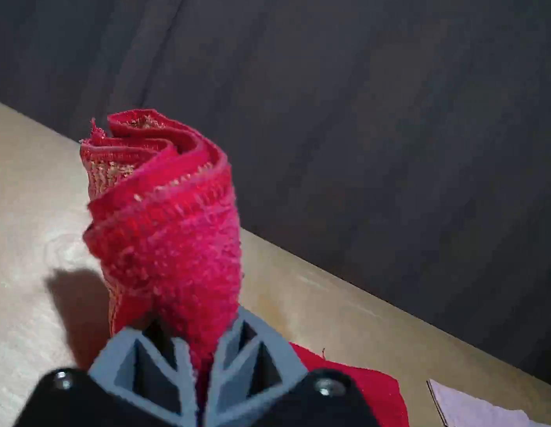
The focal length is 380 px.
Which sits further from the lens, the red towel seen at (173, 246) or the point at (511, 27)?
point at (511, 27)
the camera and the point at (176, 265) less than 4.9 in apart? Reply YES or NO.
YES
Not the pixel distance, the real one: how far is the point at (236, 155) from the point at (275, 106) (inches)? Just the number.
6.2
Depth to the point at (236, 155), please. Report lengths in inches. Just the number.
39.0
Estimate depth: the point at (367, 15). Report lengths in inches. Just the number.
33.9
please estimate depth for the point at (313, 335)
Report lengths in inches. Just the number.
14.2
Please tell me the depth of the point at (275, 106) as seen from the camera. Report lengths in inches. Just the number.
37.2
